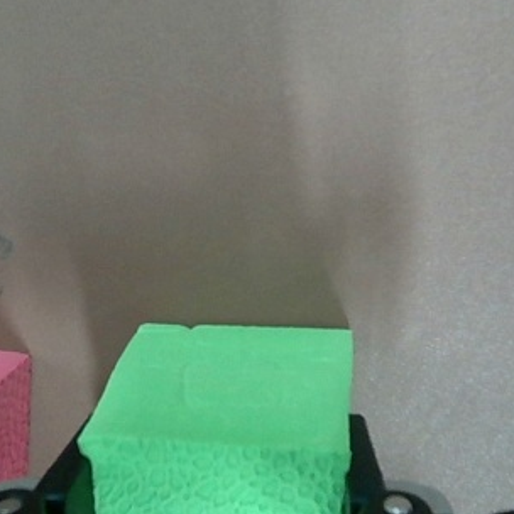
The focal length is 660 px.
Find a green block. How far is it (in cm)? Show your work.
Position in the image: (213, 440)
Endpoints: (93, 473), (345, 473)
Size in pixels = 345 - 93 = 252 px
Physical size ≈ 5.1 cm
Distance = focal length · physical size / size in pixels = 660 · 5.1 / 252 = 13.4 cm
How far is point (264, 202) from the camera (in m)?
0.180
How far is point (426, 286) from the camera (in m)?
0.180
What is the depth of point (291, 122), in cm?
17.6
